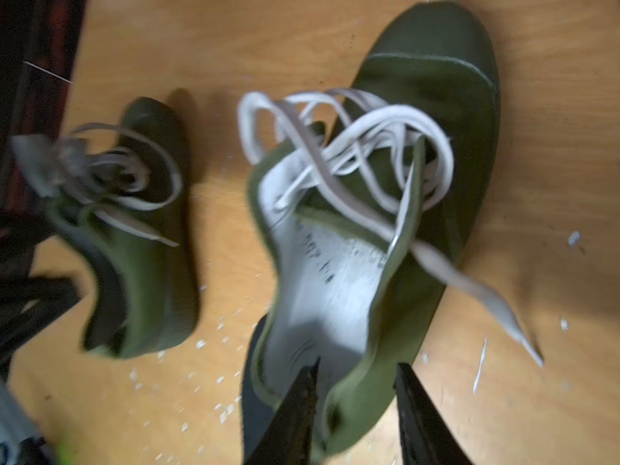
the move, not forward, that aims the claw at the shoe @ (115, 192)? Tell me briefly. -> Approximately 20cm left and 2cm up.
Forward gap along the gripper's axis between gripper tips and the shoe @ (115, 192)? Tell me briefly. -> 15cm in the pointing direction.
